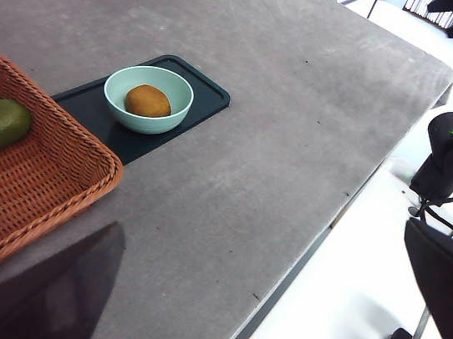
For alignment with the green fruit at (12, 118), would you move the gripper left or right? left
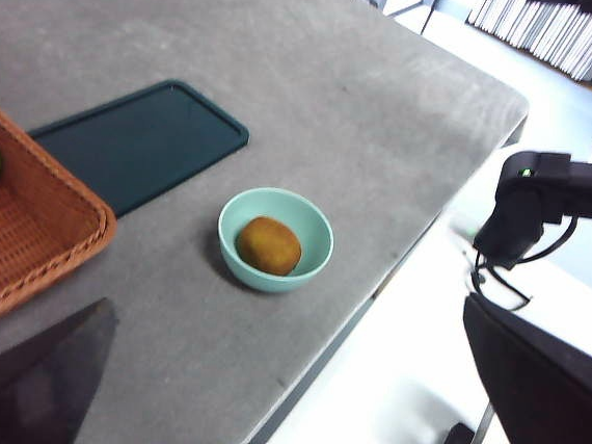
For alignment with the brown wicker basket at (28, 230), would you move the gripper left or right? left
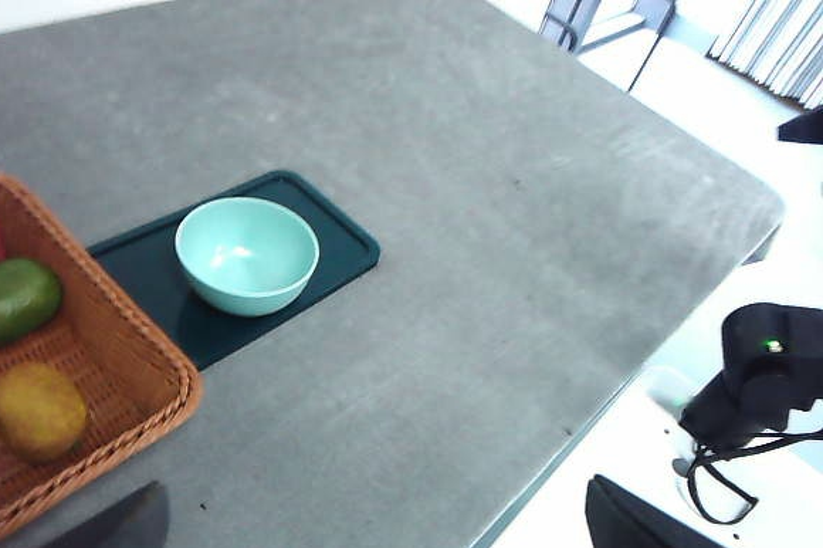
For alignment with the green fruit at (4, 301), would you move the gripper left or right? left
